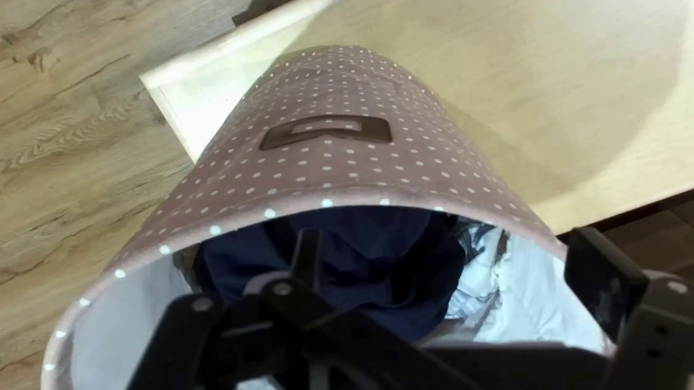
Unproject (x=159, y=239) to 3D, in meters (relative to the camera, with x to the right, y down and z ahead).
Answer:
(-0.087, 0.021, 0.212)

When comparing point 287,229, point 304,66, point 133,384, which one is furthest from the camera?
point 304,66

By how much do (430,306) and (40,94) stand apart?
1.165 m

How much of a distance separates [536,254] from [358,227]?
15.6 centimetres

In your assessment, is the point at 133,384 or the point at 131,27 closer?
the point at 133,384

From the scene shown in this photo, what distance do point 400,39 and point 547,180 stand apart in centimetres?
32.0

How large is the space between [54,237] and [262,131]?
1274mm

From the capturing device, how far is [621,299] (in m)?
0.125

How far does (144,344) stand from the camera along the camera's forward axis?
1.130 feet

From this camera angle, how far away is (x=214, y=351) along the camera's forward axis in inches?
3.90

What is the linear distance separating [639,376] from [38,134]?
4.560 ft

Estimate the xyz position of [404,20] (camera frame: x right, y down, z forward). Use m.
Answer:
(0.078, -0.235, 0.609)

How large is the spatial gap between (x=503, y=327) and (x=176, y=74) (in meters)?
0.539

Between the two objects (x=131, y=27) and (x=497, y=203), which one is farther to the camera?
(x=131, y=27)

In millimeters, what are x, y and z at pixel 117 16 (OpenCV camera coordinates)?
(-518, -403, 1046)

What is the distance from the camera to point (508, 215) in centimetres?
21.9

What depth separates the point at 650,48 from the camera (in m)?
0.611

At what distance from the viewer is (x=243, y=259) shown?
34.7cm

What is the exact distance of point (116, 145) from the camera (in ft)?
3.875

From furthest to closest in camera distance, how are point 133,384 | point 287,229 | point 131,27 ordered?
1. point 131,27
2. point 287,229
3. point 133,384

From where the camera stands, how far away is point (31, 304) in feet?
4.655

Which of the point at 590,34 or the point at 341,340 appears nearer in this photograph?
the point at 341,340

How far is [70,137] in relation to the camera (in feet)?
3.858
